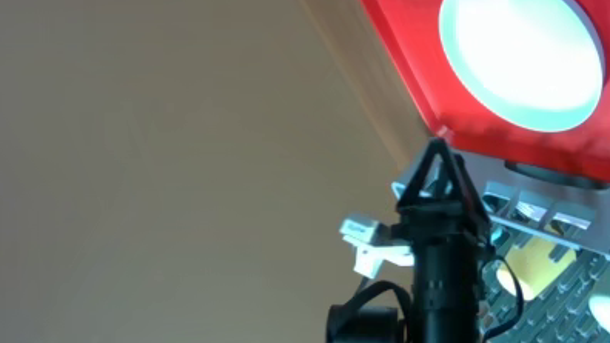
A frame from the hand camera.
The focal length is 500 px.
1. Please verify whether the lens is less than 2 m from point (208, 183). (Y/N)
Y
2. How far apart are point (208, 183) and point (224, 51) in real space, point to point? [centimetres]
Approximately 19.6 cm
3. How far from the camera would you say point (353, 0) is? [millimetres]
Approximately 668 mm
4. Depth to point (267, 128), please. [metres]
Approximately 0.799 m
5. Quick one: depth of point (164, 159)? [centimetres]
Approximately 73.4 cm
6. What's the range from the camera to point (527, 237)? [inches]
Approximately 24.1 in
